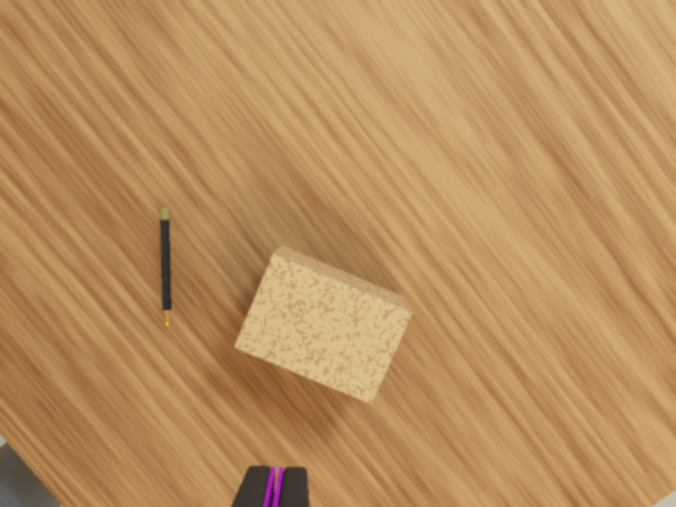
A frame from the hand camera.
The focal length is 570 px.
The distance from the gripper fingertips to the pencil is what? Tell me briefly. -> The pencil is 323 mm away.
Is point (336, 25) found on the right side of the jaws from the camera's view? -> Yep
How far does the box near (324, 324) sit to either side of the jaws? Tell me briefly. -> 6 mm to the right, approximately.
